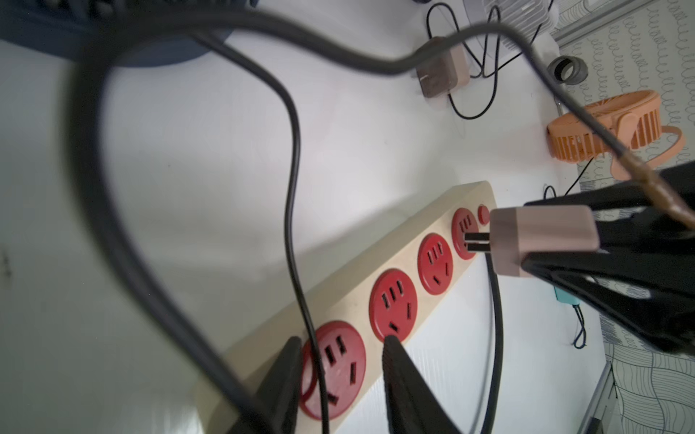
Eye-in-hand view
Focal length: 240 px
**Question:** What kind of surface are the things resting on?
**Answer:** A smooth white tabletop

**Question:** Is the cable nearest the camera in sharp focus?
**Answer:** No, it's blurry

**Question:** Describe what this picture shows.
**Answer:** A black gripper holds a pale pink plug beside a power strip with red sockets on a white table, with dark cables and other items around it.

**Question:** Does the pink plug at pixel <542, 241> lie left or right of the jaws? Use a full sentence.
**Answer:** Relative to the gripper, the pink plug at pixel <542, 241> is on the right.

